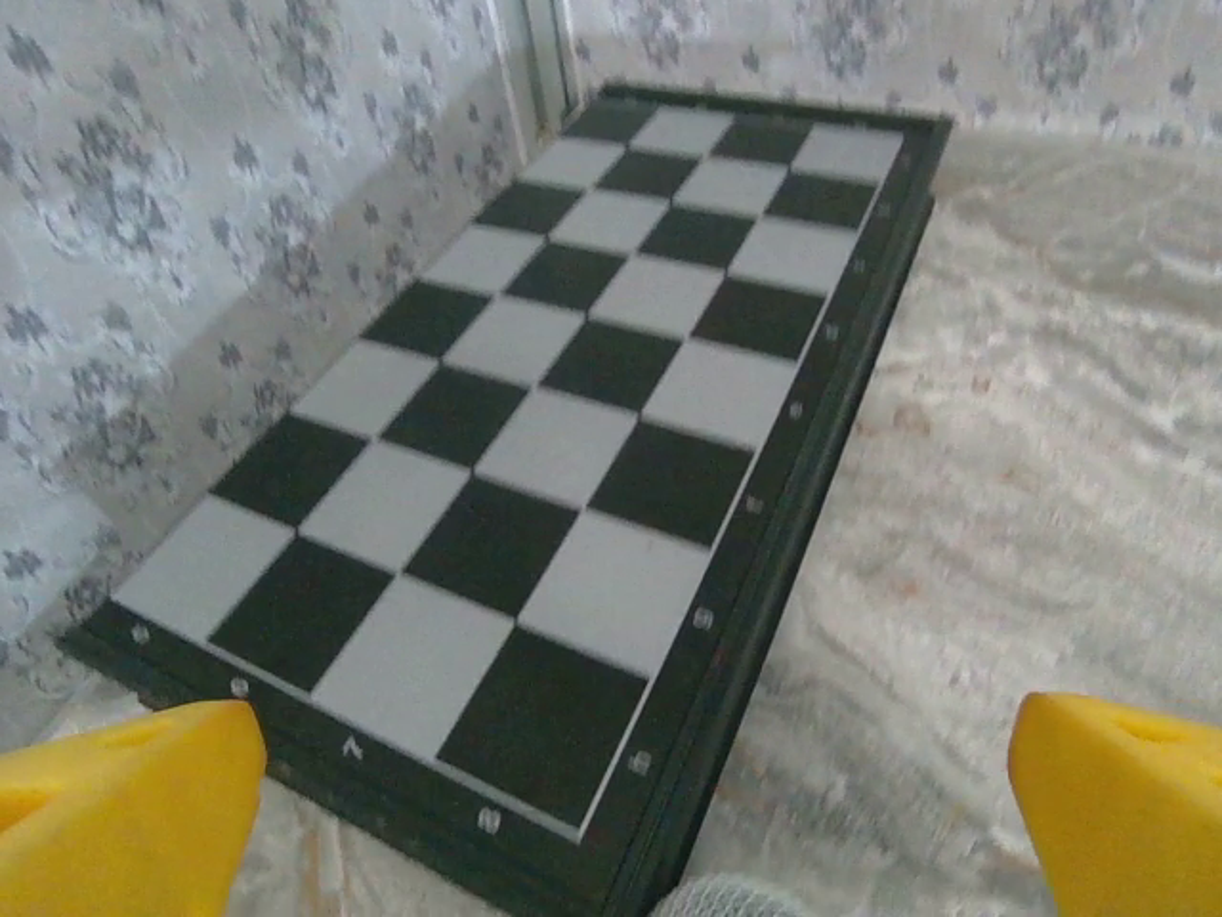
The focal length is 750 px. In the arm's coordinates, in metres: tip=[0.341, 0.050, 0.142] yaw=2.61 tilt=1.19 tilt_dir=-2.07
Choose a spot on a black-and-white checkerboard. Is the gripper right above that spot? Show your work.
Black-and-white checkerboard: at (573, 383)
Going straight down, the gripper lands at: (664, 906)
Error right in the picture: about -0.026 m
Error up in the picture: about 0.159 m
Picture right, in the arm's axes = (cos(yaw), sin(yaw)) = (cos(2.61), sin(2.61)) = (-0.862, 0.507)
Picture up, in the arm's axes = (-sin(yaw), cos(yaw)) = (-0.507, -0.862)
Move = error right * picture right + error up * picture up = -0.026 * (-0.862, 0.507) + 0.159 * (-0.507, -0.862) = (-0.058, -0.150) m
Goal = tip + move = (0.341, 0.050) + (-0.058, -0.150) = (0.283, -0.100) m
Distance to move = sqrt((-0.058)^2 + (-0.150)^2) = 0.161 m
Lined up (within 0.02 m)? 0.161 >= 0.02, so no
